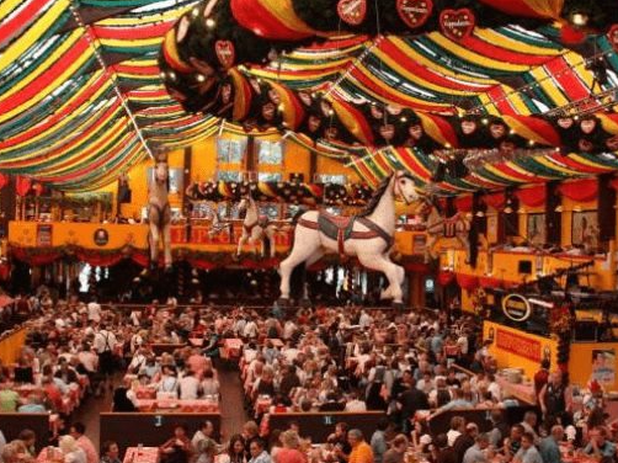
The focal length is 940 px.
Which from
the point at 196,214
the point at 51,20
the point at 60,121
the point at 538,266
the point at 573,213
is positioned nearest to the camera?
the point at 51,20

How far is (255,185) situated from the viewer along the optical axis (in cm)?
1390

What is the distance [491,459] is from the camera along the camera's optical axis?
824cm

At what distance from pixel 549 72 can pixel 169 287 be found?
17195 mm

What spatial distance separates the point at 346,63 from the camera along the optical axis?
59.2 feet

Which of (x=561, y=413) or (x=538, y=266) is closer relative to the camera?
(x=561, y=413)

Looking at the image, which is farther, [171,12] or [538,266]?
[538,266]

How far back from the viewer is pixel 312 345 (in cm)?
1462

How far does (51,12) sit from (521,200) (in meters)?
18.2

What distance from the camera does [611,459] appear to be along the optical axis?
24.7 ft

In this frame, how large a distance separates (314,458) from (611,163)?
13.3 m

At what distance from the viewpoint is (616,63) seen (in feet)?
42.7

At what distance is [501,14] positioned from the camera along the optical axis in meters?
4.02

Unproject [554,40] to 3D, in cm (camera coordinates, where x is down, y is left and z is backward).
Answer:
(-245, -315, -1183)

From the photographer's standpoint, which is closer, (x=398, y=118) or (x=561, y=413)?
(x=398, y=118)

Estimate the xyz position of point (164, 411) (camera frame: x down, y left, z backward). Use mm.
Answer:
(1932, 1547, -10209)

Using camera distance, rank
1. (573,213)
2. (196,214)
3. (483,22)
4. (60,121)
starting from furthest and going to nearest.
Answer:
(196,214) → (573,213) → (60,121) → (483,22)

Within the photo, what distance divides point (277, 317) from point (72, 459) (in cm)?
1001

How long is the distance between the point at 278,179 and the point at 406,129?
97.1 ft

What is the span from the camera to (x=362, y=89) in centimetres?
2014

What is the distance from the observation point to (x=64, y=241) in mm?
26670

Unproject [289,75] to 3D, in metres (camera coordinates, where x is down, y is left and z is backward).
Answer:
(-3.16, 0.39, -19.02)

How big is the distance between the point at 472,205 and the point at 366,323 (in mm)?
11794
